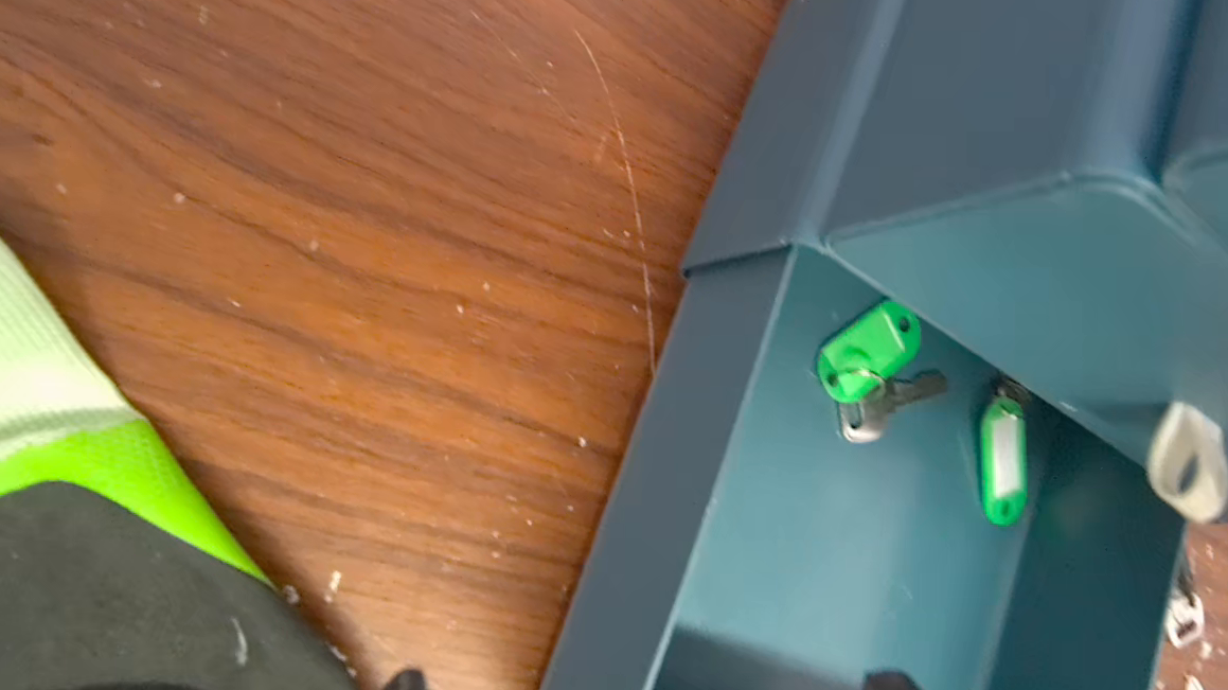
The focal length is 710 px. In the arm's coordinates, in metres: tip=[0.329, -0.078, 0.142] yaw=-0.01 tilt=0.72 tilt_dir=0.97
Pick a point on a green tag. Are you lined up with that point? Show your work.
Green tag: pixel (998, 435)
Going straight down, the gripper lands at: (453, 515)
Gap right in the picture ~ 0.208 m
Gap up in the picture ~ 0.014 m
Picture right, in the arm's axes = (cos(yaw), sin(yaw)) = (cos(-0.01), sin(-0.01)) = (1.000, -0.010)
Picture up, in the arm's axes = (-sin(yaw), cos(yaw)) = (0.010, 1.000)
Move = gap right * picture right + gap up * picture up = 0.208 * (1.000, -0.010) + 0.014 * (0.010, 1.000) = (0.208, 0.012) m
New position = tip + move = (0.329, -0.078) + (0.208, 0.012) = (0.537, -0.066) m
Length of the move = sqrt(0.208**2 + 0.012**2) = 0.208 m
Lined up (within 0.02 m)? 0.208 >= 0.02, so no
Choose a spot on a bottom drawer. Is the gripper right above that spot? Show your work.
Bottom drawer: pixel (794, 563)
Going straight down, the gripper lands at: (453, 515)
Gap right in the picture ~ 0.117 m
Gap up in the picture ~ -0.025 m
Picture right, in the arm's axes = (cos(yaw), sin(yaw)) = (cos(-0.01), sin(-0.01)) = (1.000, -0.010)
Picture up, in the arm's axes = (-sin(yaw), cos(yaw)) = (0.010, 1.000)
Move = gap right * picture right + gap up * picture up = 0.117 * (1.000, -0.010) + (-0.025) * (0.010, 1.000) = (0.117, -0.026) m
New position = tip + move = (0.329, -0.078) + (0.117, -0.026) = (0.446, -0.104) m
Length of the move = sqrt(0.117**2 + (-0.026)**2) = 0.120 m
Lined up (within 0.02 m)? 0.120 >= 0.02, so no
